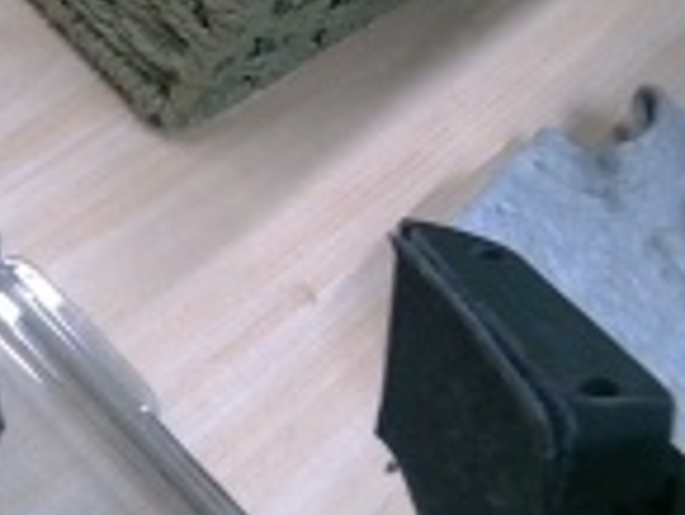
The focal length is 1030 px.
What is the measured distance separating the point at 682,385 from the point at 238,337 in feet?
0.388

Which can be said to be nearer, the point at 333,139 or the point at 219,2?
the point at 219,2

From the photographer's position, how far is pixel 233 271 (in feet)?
0.759

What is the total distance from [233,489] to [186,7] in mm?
102

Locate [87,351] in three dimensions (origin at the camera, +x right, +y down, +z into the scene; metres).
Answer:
(-0.050, 0.019, 0.198)

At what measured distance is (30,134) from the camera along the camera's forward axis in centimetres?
22.3

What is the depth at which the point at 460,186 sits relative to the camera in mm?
286

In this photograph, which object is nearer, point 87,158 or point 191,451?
point 191,451

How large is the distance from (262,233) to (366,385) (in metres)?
0.042

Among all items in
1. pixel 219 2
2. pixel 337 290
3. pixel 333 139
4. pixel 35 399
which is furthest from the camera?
pixel 333 139

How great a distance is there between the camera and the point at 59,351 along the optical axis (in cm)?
19.5

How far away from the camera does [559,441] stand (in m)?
0.076

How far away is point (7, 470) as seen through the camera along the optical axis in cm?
17.8

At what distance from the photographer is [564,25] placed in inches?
13.88

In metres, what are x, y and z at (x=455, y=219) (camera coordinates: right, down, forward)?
(0.027, -0.010, 0.278)

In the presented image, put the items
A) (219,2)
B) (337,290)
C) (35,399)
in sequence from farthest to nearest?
(337,290)
(219,2)
(35,399)

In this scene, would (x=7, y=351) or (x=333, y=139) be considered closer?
(x=7, y=351)

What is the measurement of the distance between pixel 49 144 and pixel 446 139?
0.379ft

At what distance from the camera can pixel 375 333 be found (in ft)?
0.797

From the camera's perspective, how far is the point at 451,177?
0.937 feet

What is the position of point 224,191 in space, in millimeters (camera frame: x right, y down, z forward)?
(-28, -16, 243)

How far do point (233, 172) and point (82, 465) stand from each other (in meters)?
0.088

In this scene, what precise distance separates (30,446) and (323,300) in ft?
0.267
